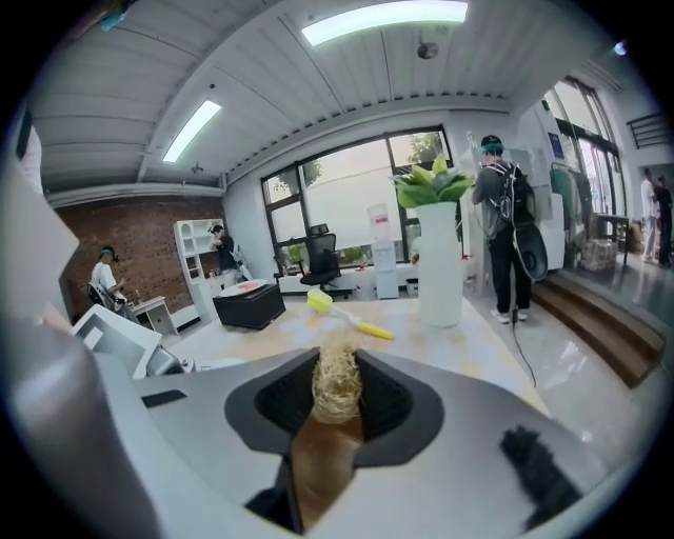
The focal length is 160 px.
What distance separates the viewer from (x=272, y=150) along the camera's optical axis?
2.35 metres

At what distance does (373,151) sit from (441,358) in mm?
2996

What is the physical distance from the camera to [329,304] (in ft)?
1.47

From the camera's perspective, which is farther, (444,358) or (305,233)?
(305,233)

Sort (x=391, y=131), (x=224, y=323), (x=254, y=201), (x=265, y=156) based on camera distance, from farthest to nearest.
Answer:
(x=254, y=201), (x=265, y=156), (x=391, y=131), (x=224, y=323)

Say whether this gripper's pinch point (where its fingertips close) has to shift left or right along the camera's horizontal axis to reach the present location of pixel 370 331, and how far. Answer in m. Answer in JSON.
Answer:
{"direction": "right", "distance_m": 0.069}

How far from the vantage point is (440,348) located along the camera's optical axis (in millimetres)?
237

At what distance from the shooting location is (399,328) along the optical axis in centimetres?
32.0

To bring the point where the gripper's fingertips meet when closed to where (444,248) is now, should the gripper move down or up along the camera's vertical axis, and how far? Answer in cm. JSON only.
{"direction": "up", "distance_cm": 9.3}

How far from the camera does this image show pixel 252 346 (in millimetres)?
333

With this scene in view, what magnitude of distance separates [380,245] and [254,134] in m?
2.67

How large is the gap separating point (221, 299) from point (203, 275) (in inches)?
117.81

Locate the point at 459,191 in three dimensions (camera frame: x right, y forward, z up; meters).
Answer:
(0.204, 0.218, 0.139)

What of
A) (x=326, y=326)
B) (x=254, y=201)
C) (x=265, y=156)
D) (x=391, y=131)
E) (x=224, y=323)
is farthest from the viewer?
(x=254, y=201)

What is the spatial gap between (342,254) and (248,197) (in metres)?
2.35

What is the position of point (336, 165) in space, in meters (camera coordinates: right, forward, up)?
(-0.080, 2.512, 1.885)

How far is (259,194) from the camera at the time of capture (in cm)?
294.5

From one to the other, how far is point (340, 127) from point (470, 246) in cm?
265.9

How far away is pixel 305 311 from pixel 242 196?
3595 millimetres

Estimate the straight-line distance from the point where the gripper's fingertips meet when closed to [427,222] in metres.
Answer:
0.27

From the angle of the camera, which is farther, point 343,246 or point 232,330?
point 343,246

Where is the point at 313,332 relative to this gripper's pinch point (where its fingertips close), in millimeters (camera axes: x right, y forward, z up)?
(-60, 260, -94)

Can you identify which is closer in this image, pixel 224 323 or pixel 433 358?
pixel 433 358

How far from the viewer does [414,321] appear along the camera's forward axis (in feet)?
1.09

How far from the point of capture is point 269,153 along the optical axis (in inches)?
93.75

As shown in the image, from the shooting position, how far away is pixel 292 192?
9.418ft

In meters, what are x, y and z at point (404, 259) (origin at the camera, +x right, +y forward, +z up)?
(1.080, 2.563, 0.204)
